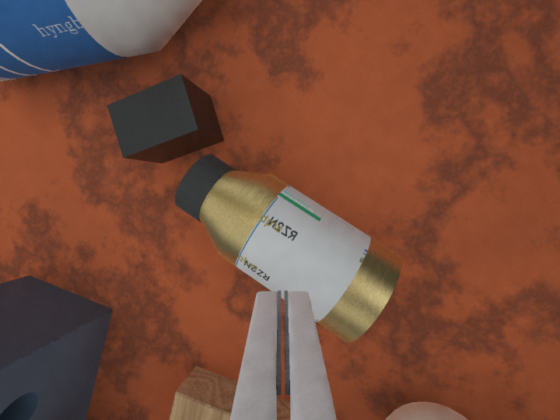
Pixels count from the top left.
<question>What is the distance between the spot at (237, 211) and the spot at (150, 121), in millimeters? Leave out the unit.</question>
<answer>61</answer>
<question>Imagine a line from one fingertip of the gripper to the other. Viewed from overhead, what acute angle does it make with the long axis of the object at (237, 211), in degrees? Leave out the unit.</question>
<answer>32</answer>
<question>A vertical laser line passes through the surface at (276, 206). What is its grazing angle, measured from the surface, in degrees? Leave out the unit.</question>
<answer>52</answer>
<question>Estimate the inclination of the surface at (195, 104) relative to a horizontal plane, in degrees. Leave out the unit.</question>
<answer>90</answer>
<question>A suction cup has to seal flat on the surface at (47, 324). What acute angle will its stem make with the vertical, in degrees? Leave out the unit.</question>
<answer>90</answer>
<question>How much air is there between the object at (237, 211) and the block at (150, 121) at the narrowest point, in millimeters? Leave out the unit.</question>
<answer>10</answer>
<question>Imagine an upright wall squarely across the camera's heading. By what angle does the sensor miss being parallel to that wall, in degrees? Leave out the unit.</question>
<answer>79</answer>
